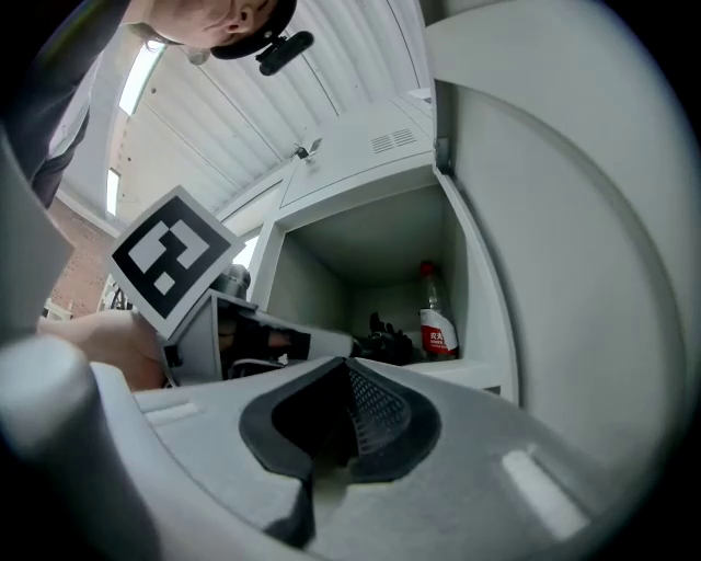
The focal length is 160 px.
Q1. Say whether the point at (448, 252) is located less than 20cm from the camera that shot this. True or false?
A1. False

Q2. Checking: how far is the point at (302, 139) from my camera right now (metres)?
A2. 1.253m

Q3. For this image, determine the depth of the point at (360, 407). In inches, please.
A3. 3.3in

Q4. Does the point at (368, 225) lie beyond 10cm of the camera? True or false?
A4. True

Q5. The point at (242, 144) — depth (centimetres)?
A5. 118.9cm

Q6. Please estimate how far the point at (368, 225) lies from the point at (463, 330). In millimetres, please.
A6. 251mm

